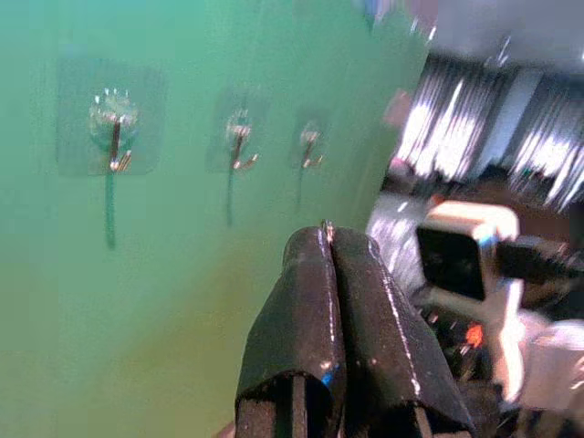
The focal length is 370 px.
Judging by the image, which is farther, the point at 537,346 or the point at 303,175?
the point at 303,175

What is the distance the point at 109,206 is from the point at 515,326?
240 mm

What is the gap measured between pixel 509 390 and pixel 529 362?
0.045m

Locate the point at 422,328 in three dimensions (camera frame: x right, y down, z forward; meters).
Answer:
(0.023, 0.019, 0.065)

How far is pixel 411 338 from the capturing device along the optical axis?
2.39 inches

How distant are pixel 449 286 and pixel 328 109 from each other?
214 mm

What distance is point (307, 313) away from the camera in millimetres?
61

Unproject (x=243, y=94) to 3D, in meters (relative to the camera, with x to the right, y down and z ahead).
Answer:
(-0.035, -0.088, 0.263)

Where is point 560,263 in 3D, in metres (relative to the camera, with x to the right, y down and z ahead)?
(0.125, 0.021, 0.173)

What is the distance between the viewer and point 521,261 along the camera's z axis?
0.603 ft

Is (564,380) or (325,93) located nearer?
(564,380)

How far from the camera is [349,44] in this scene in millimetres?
346

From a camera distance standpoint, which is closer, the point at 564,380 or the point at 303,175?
the point at 564,380

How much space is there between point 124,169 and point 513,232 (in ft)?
0.707

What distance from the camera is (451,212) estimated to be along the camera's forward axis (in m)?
0.212

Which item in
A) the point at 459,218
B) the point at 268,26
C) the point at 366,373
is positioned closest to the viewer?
the point at 366,373

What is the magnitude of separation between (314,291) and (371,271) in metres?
0.014

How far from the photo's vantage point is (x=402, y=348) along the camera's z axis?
59 mm

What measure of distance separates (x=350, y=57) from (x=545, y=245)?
25.6 cm

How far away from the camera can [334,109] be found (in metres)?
0.371

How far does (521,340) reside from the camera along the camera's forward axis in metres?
0.233

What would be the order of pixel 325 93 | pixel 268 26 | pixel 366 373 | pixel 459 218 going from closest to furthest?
pixel 366 373 < pixel 459 218 < pixel 268 26 < pixel 325 93

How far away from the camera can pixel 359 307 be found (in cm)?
6.5
